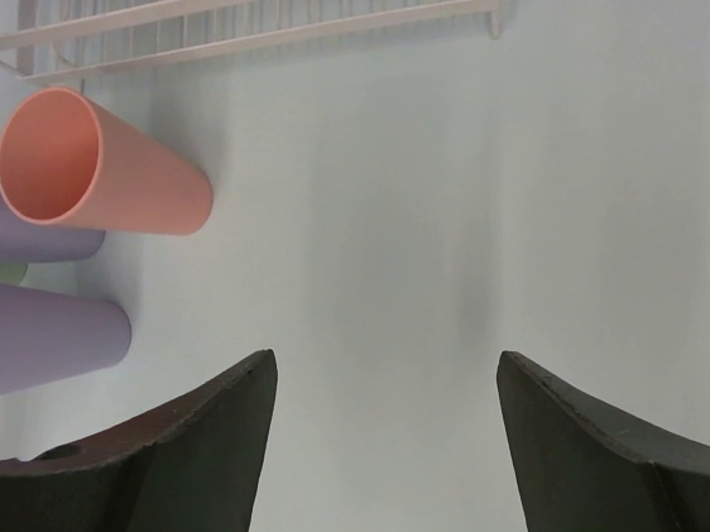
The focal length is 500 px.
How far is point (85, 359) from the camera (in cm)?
38.7
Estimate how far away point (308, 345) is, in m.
0.385
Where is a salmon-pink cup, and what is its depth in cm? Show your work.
Position in the image: (76, 167)
Edge pixels: (73, 225), (133, 127)
Size in the image = √((133 - 73)² + (225 - 127)²) = 115 px
Physical size ≈ 7.4 cm
Distance from the camera = focal length × physical size / size in the image = 500 × 7.4 / 115 = 32.2 cm
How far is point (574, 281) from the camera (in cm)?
33.1
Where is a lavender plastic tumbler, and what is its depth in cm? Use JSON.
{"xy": [39, 335], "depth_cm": 34.0}
